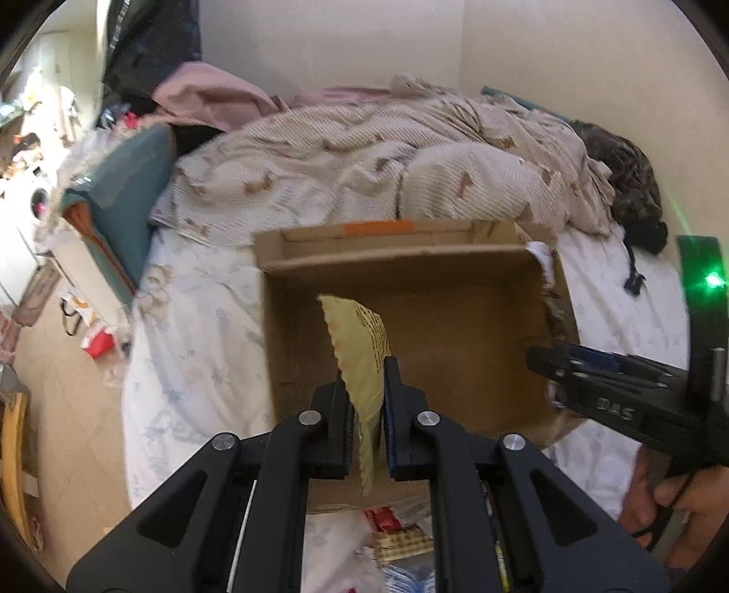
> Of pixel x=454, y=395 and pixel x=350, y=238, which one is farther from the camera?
Pixel x=350, y=238 is the more distant one.
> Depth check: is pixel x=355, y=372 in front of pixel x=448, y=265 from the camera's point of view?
Yes
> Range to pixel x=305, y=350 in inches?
Close to 10.8 in.
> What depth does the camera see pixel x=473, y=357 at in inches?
Maybe 11.5 in.
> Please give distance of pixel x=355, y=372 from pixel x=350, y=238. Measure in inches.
Around 12.0 in, point to point.
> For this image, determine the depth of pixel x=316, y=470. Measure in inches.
The depth is 2.5 in.
